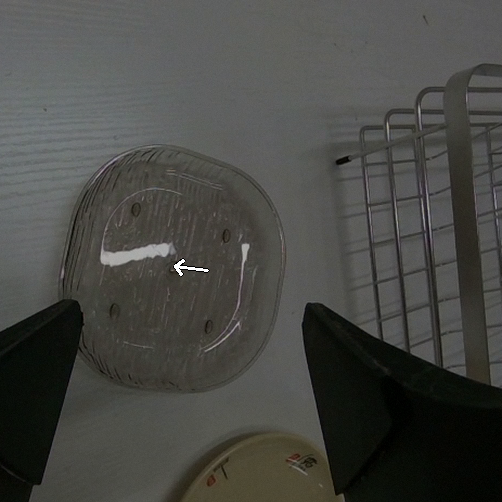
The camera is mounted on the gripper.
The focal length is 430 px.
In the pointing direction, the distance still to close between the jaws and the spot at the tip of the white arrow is ninety millimetres.
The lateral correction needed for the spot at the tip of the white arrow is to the left.
